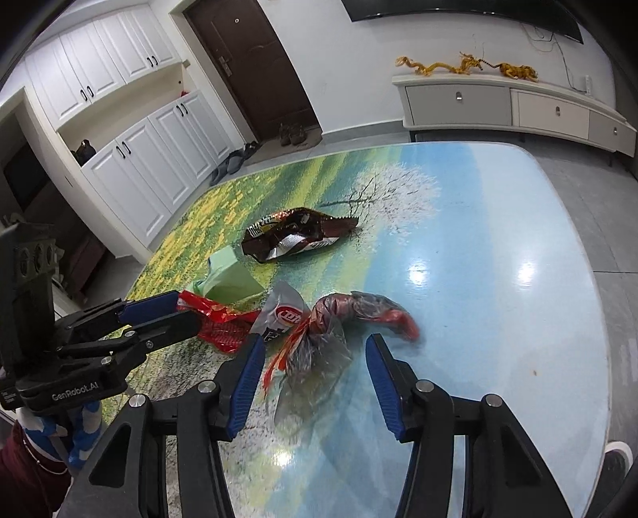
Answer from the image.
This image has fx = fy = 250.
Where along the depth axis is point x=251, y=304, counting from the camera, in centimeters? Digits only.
19.8
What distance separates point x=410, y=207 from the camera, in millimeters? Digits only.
203
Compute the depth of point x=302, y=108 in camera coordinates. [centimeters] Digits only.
192.8
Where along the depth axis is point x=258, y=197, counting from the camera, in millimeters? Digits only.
329
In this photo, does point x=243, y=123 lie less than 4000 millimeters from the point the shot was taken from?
Yes
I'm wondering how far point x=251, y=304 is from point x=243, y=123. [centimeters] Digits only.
263.7
